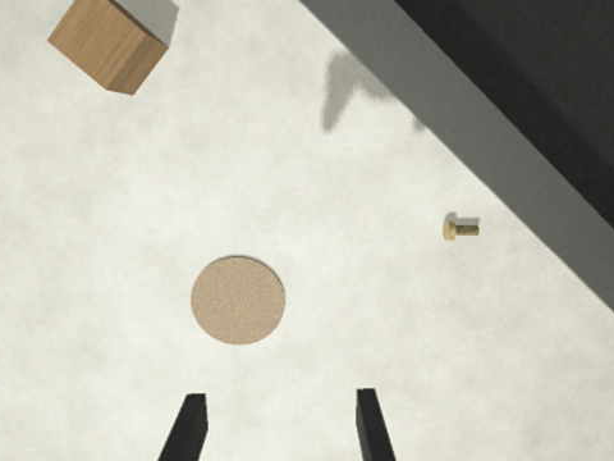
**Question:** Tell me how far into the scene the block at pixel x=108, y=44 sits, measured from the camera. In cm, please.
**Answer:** Close to 30.5 centimeters.

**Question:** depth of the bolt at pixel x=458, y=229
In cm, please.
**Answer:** Looks like 37.4 centimeters.

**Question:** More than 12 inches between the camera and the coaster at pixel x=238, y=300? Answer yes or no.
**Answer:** yes

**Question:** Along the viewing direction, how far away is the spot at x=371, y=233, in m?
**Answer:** 0.389 meters from the camera.

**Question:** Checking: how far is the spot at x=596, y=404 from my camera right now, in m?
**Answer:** Approximately 0.430 meters.

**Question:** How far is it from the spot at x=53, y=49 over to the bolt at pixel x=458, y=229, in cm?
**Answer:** About 38.3 centimeters.

